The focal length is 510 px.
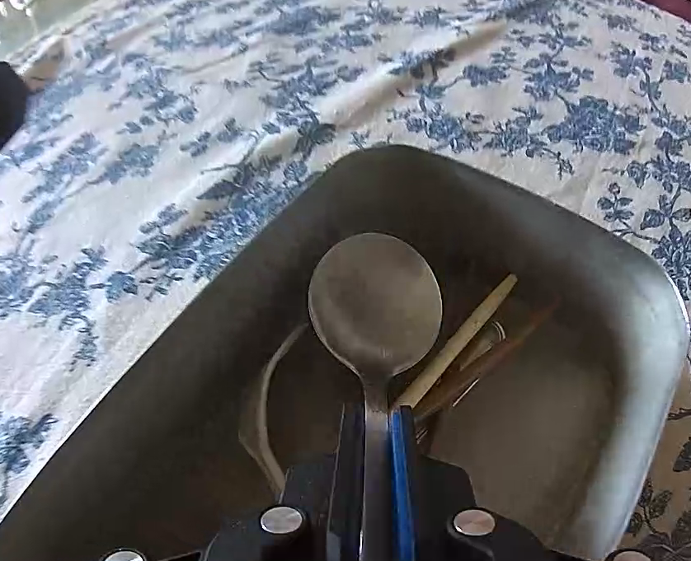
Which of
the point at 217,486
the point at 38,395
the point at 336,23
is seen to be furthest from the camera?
the point at 336,23

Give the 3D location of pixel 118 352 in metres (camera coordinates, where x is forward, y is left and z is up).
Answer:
(0.185, 0.090, -0.028)

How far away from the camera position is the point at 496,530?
0.237 ft

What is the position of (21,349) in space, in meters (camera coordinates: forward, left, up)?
(0.187, 0.141, -0.029)

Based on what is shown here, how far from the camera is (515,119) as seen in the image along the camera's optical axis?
0.860 ft

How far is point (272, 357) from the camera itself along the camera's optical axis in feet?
0.56

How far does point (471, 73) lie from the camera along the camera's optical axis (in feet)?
0.95

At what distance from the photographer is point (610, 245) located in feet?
0.46

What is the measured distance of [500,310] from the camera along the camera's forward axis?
0.589 feet

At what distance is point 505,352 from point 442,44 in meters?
0.23

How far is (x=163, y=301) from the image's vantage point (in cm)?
19.8

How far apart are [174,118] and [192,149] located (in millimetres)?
38

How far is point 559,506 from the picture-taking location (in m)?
0.14

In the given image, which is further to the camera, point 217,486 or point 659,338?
point 217,486

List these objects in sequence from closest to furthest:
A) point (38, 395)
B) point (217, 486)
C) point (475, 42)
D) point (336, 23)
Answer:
1. point (217, 486)
2. point (38, 395)
3. point (475, 42)
4. point (336, 23)

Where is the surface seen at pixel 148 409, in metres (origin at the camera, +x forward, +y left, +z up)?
(0.130, 0.055, -0.035)

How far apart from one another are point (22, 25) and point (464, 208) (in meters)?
0.56

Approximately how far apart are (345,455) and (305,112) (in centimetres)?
21.5

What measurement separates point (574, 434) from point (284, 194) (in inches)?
6.29

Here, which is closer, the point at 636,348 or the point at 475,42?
the point at 636,348

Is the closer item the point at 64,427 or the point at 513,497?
the point at 513,497

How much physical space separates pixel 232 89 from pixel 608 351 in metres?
0.25

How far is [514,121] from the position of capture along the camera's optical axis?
26.1cm
